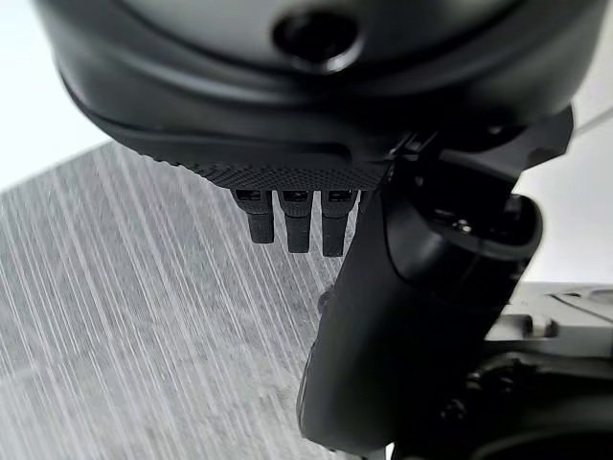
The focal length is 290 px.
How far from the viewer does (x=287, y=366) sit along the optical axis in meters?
0.599

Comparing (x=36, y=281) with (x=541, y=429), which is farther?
(x=36, y=281)

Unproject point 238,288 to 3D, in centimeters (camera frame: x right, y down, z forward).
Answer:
(-16.6, 9.5, 60.0)

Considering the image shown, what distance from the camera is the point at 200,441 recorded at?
60.9 cm

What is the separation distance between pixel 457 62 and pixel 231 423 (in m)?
0.717

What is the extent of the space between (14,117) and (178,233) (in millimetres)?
361

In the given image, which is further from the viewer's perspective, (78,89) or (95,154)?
(95,154)

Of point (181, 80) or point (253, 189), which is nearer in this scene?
point (181, 80)

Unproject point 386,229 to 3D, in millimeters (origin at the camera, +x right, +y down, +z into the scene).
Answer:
(15, -3, 66)

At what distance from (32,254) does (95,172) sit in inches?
8.78

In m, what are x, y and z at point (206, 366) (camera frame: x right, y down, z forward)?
(-0.233, 0.255, 0.602)

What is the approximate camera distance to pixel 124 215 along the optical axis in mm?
609

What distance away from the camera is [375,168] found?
0.069 m

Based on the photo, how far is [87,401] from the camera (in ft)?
1.996

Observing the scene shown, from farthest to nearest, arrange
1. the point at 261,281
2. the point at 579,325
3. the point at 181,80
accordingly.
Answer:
the point at 261,281 → the point at 579,325 → the point at 181,80

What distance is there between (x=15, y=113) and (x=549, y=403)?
822 mm

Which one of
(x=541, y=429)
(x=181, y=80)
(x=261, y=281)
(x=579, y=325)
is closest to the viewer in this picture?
(x=181, y=80)

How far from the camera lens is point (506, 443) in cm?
7.6

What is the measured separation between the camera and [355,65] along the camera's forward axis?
1.94 inches

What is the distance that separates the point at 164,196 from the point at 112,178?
117 millimetres

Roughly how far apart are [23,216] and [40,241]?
6.8cm

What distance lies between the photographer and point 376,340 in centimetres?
7.3

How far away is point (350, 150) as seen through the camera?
6.1 centimetres
